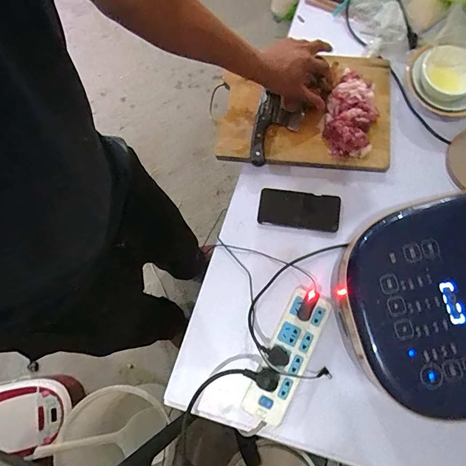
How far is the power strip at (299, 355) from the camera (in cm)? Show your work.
Endpoints: (313, 288), (252, 416)
Real span ≈ 25.6 cm
Span in the image = √((313 − 252)² + (416 − 288)²) = 142 px
Focal length ≈ 340 px
Distance from the camera = focal length × real span / span in the image = 340 × 25.6 / 142 = 61.3 cm
